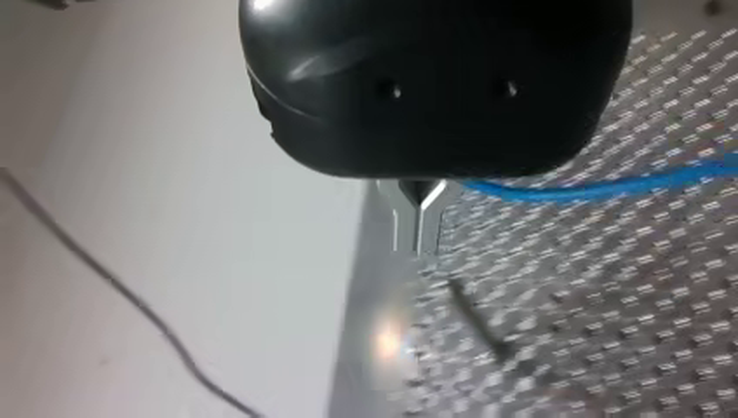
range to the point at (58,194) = 0.56m
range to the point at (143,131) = 0.55m
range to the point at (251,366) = 0.41m
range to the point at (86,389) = 0.46m
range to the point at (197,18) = 0.59m
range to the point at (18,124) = 0.63m
